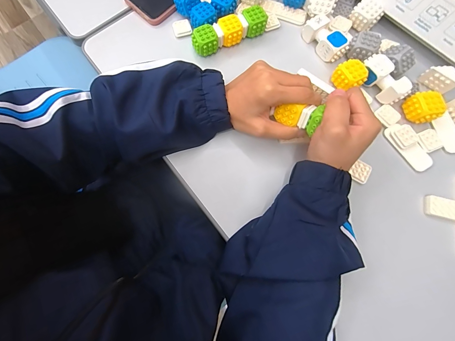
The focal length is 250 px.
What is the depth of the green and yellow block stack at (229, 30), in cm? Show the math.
Opposite edges: (192, 46), (267, 15)
Real size ≈ 12.4 cm
Size in the image = √((267 − 192)² + (46 − 15)²) = 81 px
Distance from the camera = focal length × real size ÷ size in the image = 250 × 12.4 ÷ 81 = 38.3 cm
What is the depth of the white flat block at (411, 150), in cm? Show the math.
Opposite edges: (391, 125), (428, 168)
Real size ≈ 7.4 cm
Size in the image = √((428 − 391)² + (168 − 125)²) = 57 px
Distance from the camera = focal length × real size ÷ size in the image = 250 × 7.4 ÷ 57 = 32.5 cm
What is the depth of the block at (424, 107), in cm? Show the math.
Opposite edges: (401, 107), (447, 107)
Real size ≈ 6.0 cm
Size in the image = 447 − 401 = 46 px
Distance from the camera = focal length × real size ÷ size in the image = 250 × 6.0 ÷ 46 = 32.6 cm
